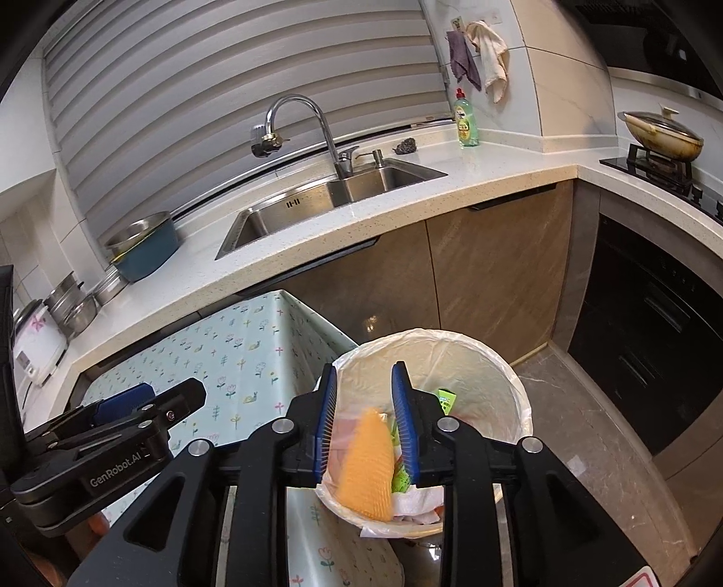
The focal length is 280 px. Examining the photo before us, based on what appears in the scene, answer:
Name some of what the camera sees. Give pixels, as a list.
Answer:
- wok [664, 133]
- orange foam net [368, 465]

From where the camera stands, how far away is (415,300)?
2.117ft

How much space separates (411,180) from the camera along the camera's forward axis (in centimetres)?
70.8

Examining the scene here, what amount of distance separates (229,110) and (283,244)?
0.715 meters

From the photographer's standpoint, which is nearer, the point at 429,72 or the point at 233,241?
the point at 233,241

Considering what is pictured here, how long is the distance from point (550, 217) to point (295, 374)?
0.730 meters

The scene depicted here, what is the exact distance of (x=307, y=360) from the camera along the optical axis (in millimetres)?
438

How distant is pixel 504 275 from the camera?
681 millimetres

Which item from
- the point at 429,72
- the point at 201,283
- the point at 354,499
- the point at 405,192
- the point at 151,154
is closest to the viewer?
the point at 354,499

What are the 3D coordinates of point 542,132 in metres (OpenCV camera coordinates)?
(0.535, -0.512, 0.595)

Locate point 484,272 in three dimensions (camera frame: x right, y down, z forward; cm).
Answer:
(30.2, -7.9, 65.4)

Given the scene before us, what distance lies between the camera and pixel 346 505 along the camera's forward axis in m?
0.220

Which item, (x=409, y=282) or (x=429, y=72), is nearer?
(x=409, y=282)

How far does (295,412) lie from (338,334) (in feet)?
1.626

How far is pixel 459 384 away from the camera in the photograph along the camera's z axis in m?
0.371

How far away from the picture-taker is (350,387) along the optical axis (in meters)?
0.360

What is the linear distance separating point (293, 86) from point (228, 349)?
92.3 centimetres

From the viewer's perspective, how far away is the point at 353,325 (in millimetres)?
634
